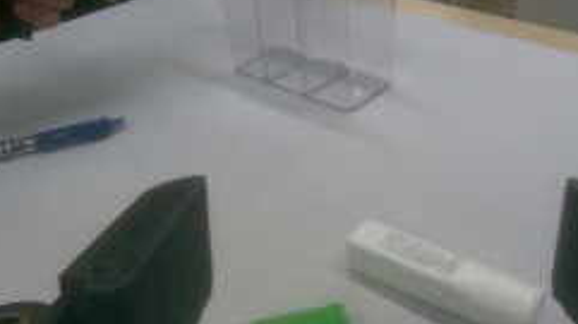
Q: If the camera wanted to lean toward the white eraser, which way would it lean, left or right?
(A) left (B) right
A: (B) right
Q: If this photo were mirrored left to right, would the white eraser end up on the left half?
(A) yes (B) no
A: (A) yes
